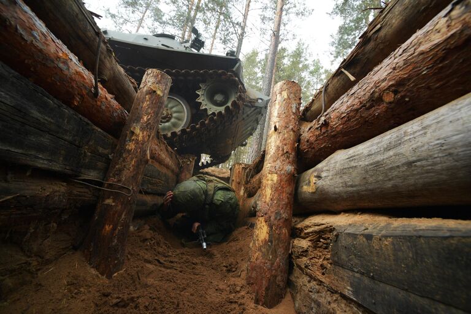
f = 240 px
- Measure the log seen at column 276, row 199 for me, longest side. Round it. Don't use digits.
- One hundred nineteen centimetres.
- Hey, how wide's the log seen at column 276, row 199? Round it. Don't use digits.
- Seventeen centimetres.
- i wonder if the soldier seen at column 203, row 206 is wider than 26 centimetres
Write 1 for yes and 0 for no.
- 1
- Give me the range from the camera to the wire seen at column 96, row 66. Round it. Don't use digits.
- One hundred eleven centimetres.
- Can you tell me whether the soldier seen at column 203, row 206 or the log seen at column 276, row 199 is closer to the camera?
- The log.
